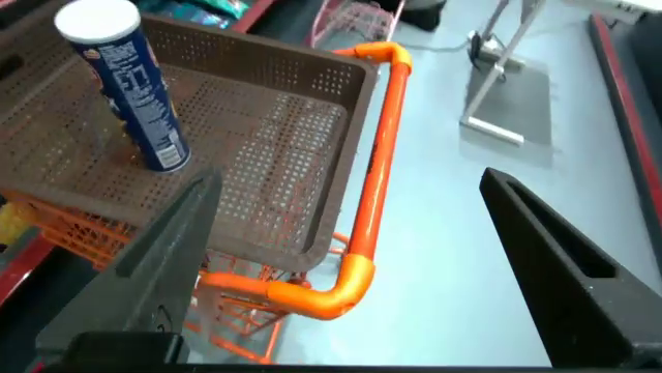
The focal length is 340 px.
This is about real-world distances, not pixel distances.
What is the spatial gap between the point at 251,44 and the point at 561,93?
2.024 metres

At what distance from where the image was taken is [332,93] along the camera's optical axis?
0.560 metres

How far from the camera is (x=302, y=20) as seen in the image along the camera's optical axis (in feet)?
5.657

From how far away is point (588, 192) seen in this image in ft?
5.066

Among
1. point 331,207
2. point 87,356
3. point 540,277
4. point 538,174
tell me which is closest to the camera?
point 87,356

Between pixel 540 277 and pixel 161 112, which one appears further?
pixel 161 112

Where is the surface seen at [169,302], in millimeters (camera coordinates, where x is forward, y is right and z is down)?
(81, -38, 28)

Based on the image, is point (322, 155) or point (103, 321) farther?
point (322, 155)

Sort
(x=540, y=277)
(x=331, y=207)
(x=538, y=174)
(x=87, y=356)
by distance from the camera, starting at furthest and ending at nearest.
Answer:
(x=538, y=174)
(x=331, y=207)
(x=540, y=277)
(x=87, y=356)

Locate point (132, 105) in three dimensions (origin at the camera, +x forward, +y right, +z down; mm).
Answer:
(360, -210, -86)

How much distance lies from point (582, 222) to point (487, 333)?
72.1 cm

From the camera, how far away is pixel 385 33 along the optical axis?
6.888ft

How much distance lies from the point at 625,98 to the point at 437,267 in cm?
160.5

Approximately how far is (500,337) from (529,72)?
159.2 centimetres

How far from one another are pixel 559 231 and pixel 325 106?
1.649 feet

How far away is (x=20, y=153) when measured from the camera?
0.454 metres

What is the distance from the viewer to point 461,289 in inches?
47.49

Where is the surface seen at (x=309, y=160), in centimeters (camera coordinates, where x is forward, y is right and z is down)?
(50.1, -2.9, -3.8)

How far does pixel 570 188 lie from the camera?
154.4cm

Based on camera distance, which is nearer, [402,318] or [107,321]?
[107,321]

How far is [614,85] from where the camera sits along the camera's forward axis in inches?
76.93

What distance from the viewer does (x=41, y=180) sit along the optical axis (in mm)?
438

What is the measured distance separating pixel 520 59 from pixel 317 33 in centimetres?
125.5
